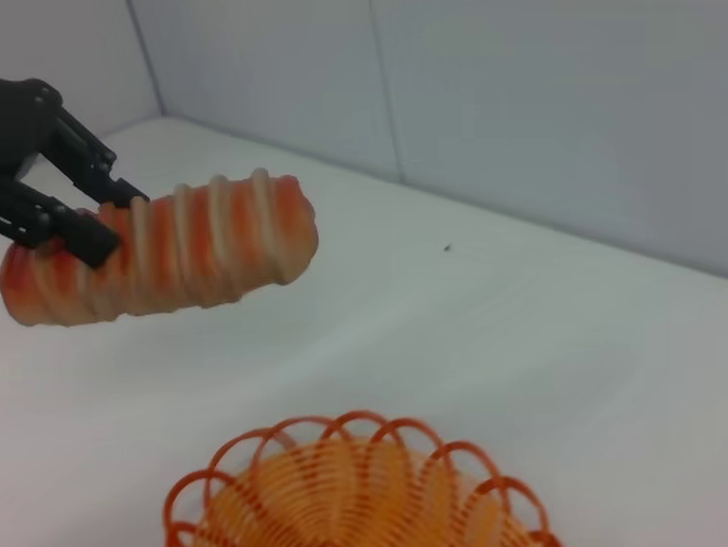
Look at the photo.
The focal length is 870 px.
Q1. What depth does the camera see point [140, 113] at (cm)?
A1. 105

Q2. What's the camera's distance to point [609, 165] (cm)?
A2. 56

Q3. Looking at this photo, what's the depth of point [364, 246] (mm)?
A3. 678

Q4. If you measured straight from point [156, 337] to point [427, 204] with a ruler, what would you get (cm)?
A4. 24

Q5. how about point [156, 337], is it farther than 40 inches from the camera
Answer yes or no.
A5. No

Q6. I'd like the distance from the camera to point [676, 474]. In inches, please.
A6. 17

